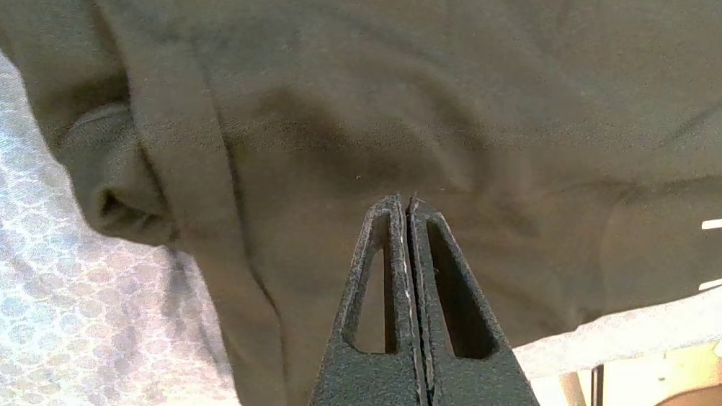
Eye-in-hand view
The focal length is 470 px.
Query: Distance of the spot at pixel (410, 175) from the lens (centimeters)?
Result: Roughly 13.9 cm.
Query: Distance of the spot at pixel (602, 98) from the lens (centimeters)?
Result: Roughly 15.0 cm.
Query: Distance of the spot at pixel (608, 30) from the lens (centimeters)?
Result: Roughly 14.7 cm.
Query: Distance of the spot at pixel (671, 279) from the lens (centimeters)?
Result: Roughly 18.3 cm.
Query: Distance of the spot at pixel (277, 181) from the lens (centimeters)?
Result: Roughly 13.3 cm.
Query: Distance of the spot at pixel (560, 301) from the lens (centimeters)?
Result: Roughly 17.2 cm.
